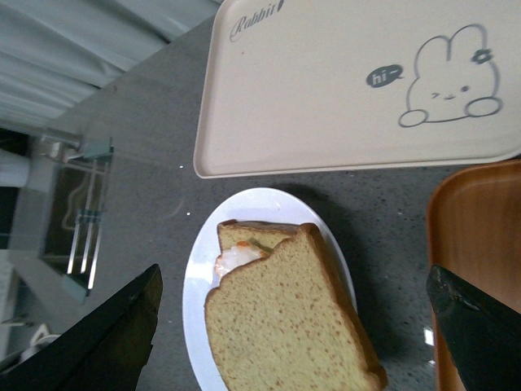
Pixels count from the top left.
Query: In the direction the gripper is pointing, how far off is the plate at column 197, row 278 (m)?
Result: That'd be 0.211 m.
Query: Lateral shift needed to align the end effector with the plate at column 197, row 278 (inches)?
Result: For the plate at column 197, row 278: 3.3 in to the left.
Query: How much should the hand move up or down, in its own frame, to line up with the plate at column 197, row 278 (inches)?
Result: The up/down move of the end effector in its own frame that lines it up with the plate at column 197, row 278 is 8.1 in down.
